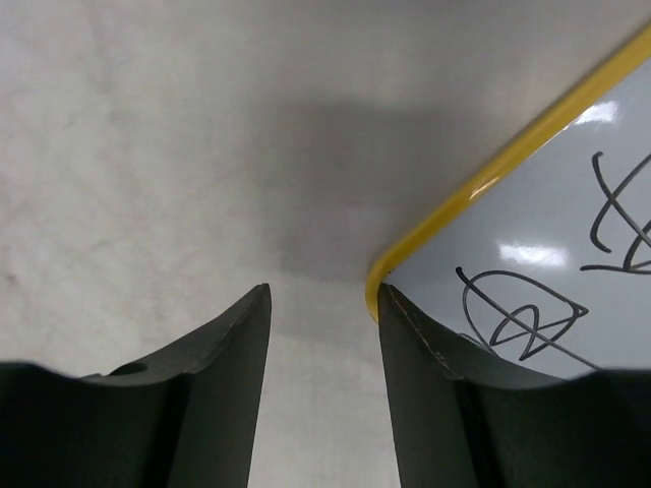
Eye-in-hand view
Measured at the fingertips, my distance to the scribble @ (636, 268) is 10.5 centimeters.
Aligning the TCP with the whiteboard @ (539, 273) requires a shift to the right.
